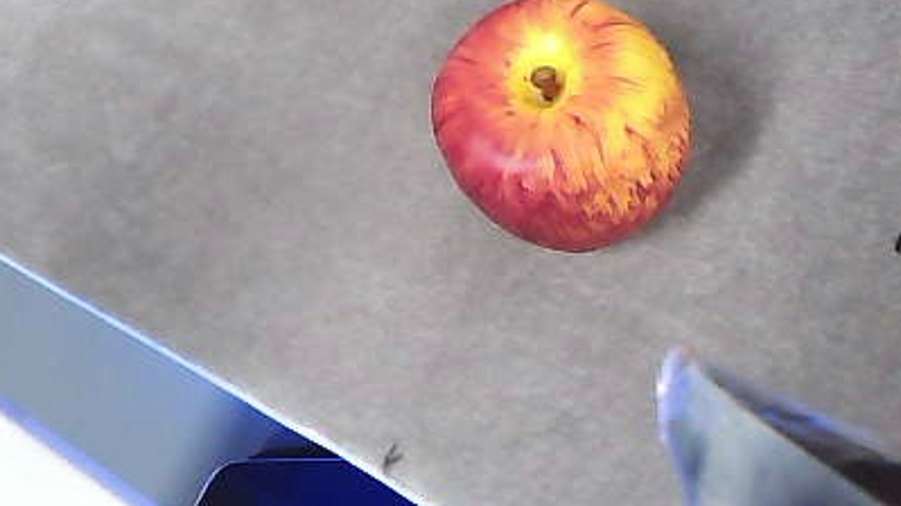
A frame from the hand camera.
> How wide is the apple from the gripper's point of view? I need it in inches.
Around 3.0 inches.
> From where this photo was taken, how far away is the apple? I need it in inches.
Around 10.7 inches.
